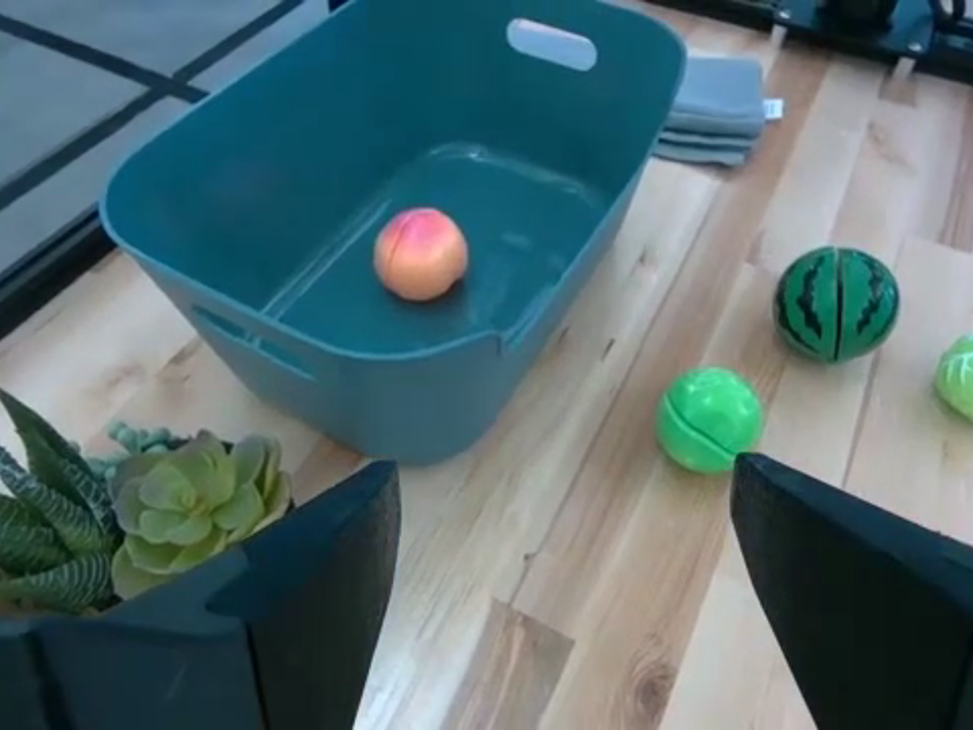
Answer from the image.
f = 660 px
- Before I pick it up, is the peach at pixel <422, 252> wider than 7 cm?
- Nope
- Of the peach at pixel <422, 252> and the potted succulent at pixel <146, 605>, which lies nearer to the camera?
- The potted succulent
